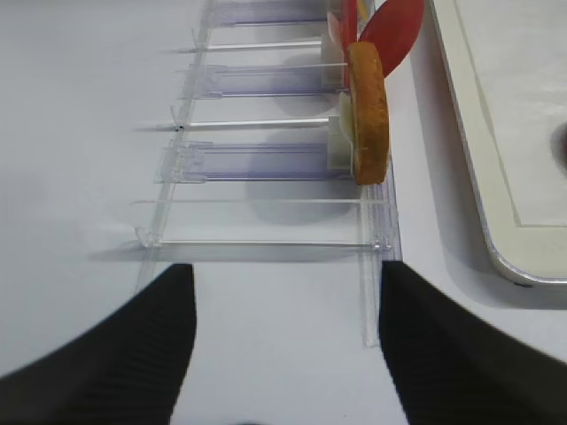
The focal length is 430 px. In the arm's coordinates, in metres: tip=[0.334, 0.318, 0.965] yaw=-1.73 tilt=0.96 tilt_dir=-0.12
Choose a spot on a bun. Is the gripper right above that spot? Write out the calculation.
Bun: at (368, 112)
Where the gripper would land: (301, 400)
Offset right in the picture: about 0.049 m
Offset up in the picture: about 0.154 m
Picture right, in the arm's axes = (cos(yaw), sin(yaw)) = (cos(-1.73), sin(-1.73)) = (-0.159, -0.987)
Picture up, in the arm's axes = (-sin(yaw), cos(yaw)) = (0.987, -0.159)
Move = offset right * picture right + offset up * picture up = 0.049 * (-0.159, -0.987) + 0.154 * (0.987, -0.159) = (0.144, -0.073) m
Goal = tip + move = (0.334, 0.318) + (0.144, -0.073) = (0.478, 0.245) m
Distance to move = sqrt(0.144^2 + (-0.073)^2) = 0.161 m
Lined up (within 0.02 m)? 0.161 >= 0.02, so no
